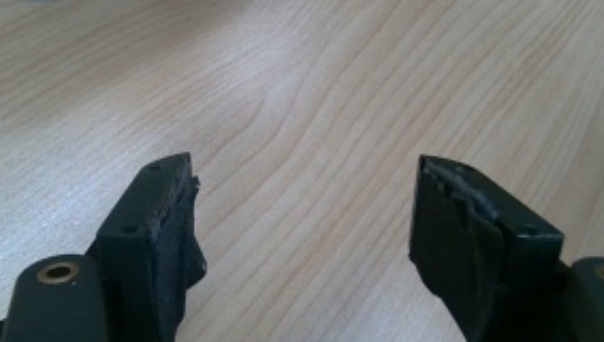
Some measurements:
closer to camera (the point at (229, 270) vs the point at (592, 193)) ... The point at (229, 270)
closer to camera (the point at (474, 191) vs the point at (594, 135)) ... The point at (474, 191)
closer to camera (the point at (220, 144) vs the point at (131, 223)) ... The point at (131, 223)
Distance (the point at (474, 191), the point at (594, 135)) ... 0.200 m
